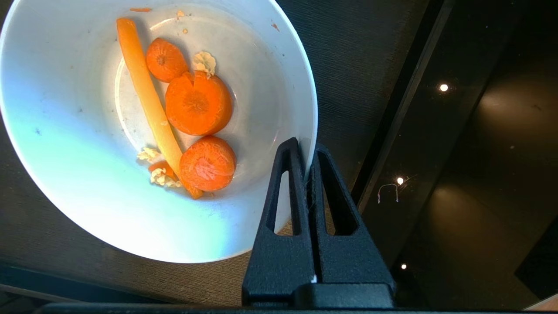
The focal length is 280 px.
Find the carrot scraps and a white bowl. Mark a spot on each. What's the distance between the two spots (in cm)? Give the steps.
Carrot scraps: pixel (192, 113), depth ≈ 14.3 cm
White bowl: pixel (144, 131), depth ≈ 15.4 cm
Gap across the image ≈ 3.1 cm
Depth gap = 15.4 − 14.3 = 1.1 cm
Total distance = √(gap across the image² + depth gap²) = √(3.1² + 1.1²) = 3.3 cm
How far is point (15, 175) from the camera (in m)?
0.161
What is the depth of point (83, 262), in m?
0.181
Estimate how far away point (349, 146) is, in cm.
15.8
